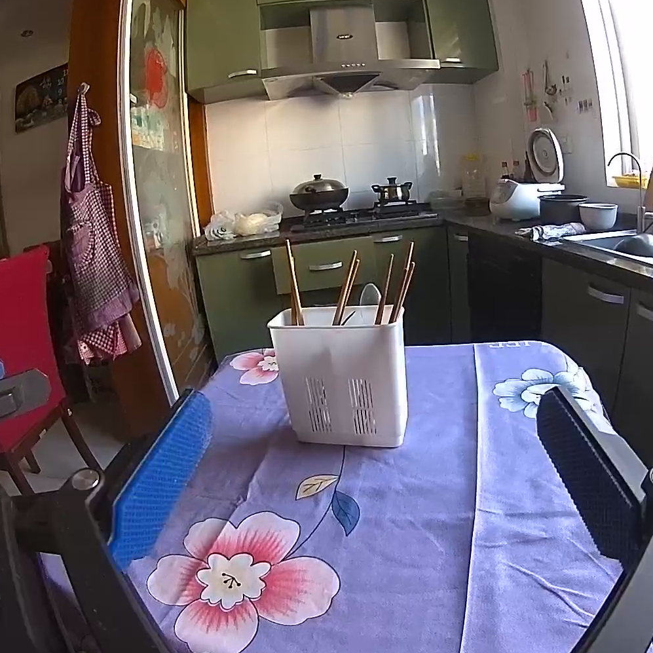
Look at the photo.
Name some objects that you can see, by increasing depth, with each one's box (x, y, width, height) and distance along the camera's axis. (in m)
1. checkered apron: [62, 83, 76, 279], 1.217 m
2. white rice cooker: [489, 128, 76, 92], 1.585 m
3. silver range hood: [261, 3, 179, 97], 1.831 m
4. dark wok with lid: [289, 174, 60, 38], 2.030 m
5. black gas stove: [282, 202, 156, 31], 2.098 m

